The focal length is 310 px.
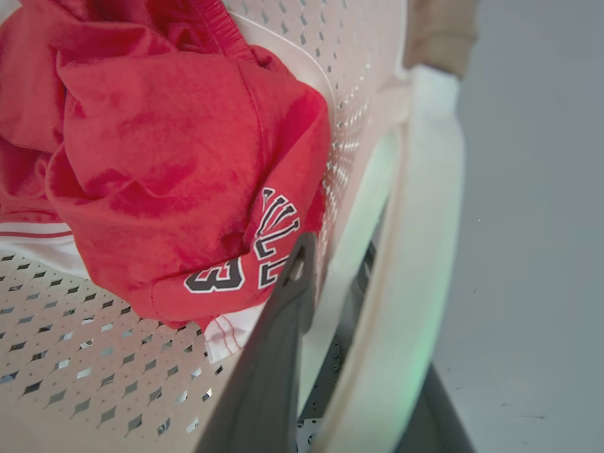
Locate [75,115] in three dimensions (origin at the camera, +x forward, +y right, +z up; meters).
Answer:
(0.163, -0.114, 0.056)

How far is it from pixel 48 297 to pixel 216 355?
4.17 inches

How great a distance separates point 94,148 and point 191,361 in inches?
4.78

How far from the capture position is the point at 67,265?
200 mm

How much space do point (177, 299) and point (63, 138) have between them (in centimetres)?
10.9

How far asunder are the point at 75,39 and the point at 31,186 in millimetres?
91

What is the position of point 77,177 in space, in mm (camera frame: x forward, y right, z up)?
(166, -115, 25)

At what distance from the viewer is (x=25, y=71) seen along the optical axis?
0.550 ft

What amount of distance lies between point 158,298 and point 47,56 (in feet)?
0.452

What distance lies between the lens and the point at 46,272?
20.2 centimetres

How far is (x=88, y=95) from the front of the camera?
0.525 feet

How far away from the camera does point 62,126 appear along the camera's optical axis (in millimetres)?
172

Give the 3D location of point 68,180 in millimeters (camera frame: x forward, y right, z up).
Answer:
(168, -120, 24)

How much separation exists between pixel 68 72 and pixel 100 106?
24mm

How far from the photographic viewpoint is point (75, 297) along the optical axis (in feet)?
0.631

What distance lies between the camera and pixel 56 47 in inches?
6.48

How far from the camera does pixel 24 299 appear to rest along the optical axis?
7.26 inches

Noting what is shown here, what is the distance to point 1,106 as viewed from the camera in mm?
171
